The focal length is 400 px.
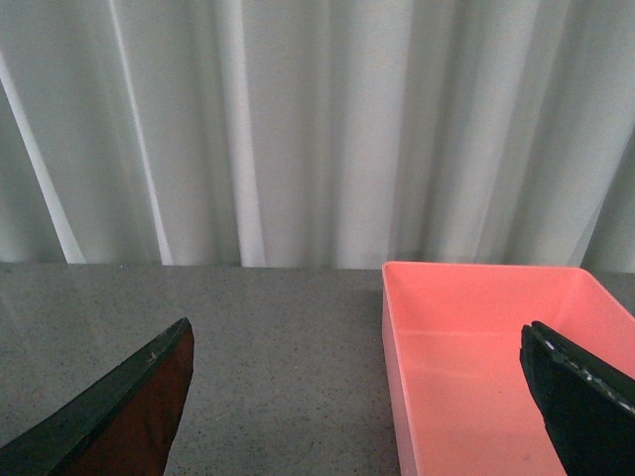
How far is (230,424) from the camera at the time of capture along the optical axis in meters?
0.402

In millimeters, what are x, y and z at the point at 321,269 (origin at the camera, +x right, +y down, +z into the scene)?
(7, 46, 684)

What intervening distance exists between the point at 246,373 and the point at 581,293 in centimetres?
41.2

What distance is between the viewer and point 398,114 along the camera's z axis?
1.753 feet

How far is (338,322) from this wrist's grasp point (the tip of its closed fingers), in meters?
0.450

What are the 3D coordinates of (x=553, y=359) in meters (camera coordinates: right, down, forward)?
(0.052, 0.026, 0.086)

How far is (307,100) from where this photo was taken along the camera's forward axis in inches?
21.69

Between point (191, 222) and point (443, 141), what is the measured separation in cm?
41.0

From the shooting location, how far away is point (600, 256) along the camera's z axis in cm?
65.6

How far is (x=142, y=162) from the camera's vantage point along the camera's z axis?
57.1cm

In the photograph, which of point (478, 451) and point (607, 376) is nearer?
point (607, 376)

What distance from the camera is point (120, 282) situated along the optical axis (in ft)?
2.040

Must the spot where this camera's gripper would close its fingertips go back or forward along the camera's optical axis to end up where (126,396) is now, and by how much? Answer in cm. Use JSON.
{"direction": "back", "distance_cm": 2.9}

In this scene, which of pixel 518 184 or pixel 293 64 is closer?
pixel 293 64

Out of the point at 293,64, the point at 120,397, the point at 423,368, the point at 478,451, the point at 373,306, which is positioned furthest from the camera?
the point at 373,306

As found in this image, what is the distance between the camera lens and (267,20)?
1.581 ft

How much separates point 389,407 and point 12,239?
65.9 centimetres

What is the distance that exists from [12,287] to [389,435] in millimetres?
598

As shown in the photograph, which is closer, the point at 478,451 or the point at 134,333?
the point at 478,451

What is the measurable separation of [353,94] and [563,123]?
11.82 inches

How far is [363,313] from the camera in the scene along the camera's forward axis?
21.92 inches

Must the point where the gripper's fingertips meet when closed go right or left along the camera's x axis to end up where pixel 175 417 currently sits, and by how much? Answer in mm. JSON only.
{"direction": "left", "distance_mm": 41}

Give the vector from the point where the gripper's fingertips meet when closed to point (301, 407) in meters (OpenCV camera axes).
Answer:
(-0.026, 0.153, 0.320)

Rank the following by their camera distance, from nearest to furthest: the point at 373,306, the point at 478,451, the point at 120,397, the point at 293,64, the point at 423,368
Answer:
the point at 120,397 → the point at 478,451 → the point at 423,368 → the point at 293,64 → the point at 373,306

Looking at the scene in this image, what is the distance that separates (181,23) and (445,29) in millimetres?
340

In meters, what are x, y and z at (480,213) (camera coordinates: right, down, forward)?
(0.245, -0.044, 0.594)

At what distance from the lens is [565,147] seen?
561 millimetres
